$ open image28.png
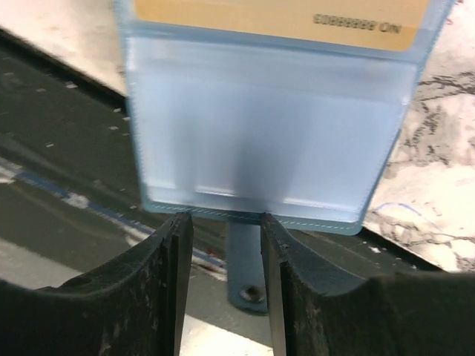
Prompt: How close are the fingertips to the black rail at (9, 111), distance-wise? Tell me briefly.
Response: Around 10.7cm to the black rail at (9, 111).

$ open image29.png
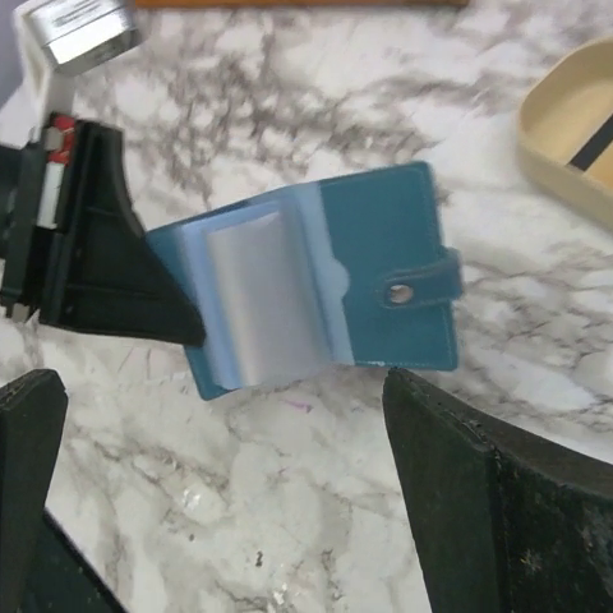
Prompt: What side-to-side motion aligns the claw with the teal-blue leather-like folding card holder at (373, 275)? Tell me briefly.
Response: About 7.2cm right.

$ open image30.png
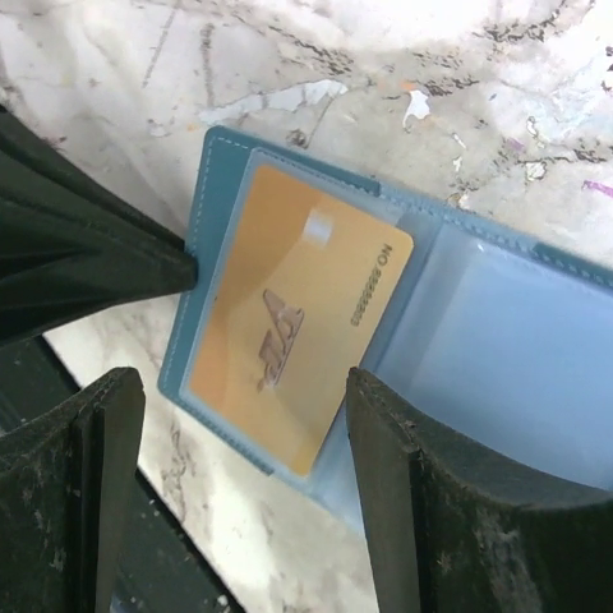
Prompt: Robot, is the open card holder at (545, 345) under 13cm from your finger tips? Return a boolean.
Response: True

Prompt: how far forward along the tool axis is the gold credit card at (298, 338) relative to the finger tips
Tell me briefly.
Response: Close to 2.2cm.

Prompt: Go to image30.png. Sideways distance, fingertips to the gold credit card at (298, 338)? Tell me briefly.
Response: That's 1.7cm right.

